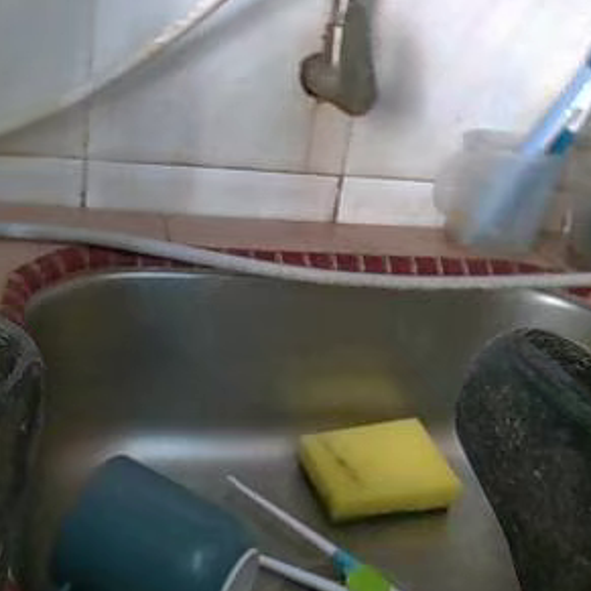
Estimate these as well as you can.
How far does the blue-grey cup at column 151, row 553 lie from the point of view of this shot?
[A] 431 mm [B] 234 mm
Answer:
[A]
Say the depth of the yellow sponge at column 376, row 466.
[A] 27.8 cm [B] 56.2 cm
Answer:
[B]
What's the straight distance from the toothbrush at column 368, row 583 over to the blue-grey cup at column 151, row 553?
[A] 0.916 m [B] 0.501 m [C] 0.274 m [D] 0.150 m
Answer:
[D]
